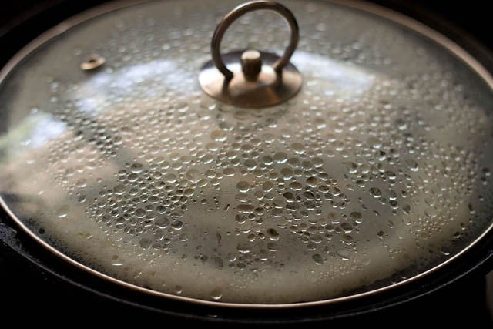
Tell me if the metal screw on knob at (251,64) is wider than 0.8 in. Format: JSON
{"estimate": false}
Can u tell how long the metal screw on knob at (251,64) is
(in inches) Format: JSON
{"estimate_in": 0.6}
